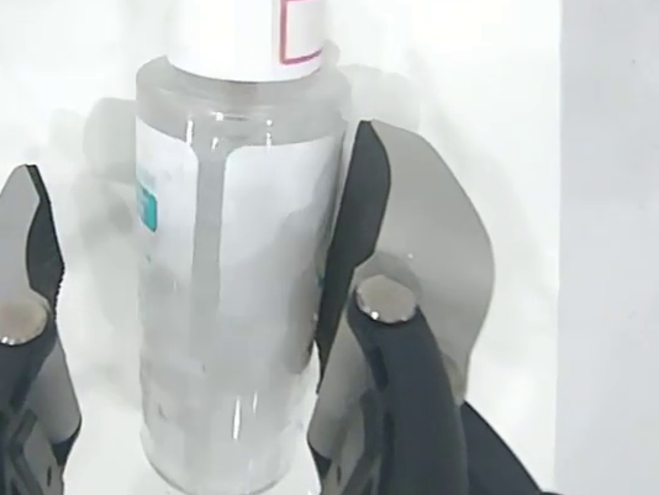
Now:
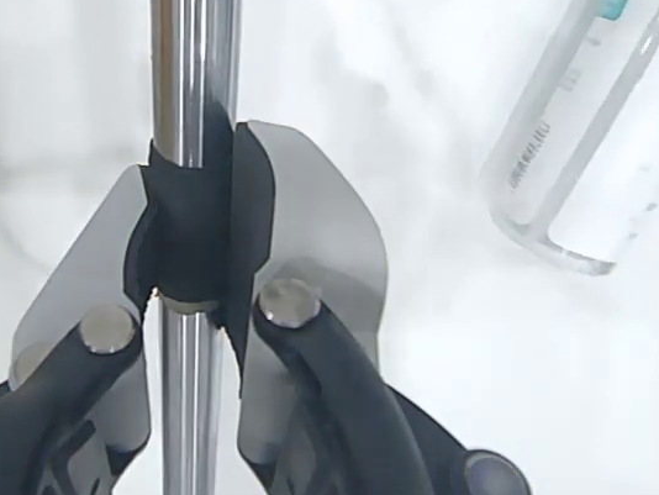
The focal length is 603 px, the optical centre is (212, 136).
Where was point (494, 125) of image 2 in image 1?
[122, 276]
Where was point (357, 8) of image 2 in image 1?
out of view
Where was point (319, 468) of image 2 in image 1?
on the gripper
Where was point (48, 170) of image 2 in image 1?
out of view
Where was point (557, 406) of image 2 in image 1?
out of view
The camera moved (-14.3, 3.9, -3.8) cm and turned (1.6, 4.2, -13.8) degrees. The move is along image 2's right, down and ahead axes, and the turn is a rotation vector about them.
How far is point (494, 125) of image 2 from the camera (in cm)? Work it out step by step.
Match in image 1: (122, 276)
Lens distortion: small
Without the rotation = (122, 276) rotated by (-1.6, -4.2, 13.8) degrees = (42, 265)
Parallax in x = 42 - 494 = -452 px
Pixels from centre = 42 - 212 = -170 px
Depth = (focal length × move right - pixels from centre × move ahead) / parallax = (603 × (-14.3) - (-170) × (-3.8)) / (-452) = (-8622.9 - 646) / (-452) = -9268.9 / (-452) = 20.5 cm
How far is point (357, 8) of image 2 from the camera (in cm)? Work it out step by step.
Match in image 1: out of view, so can't triangulate
Depth by eye ≈ 20.1 cm
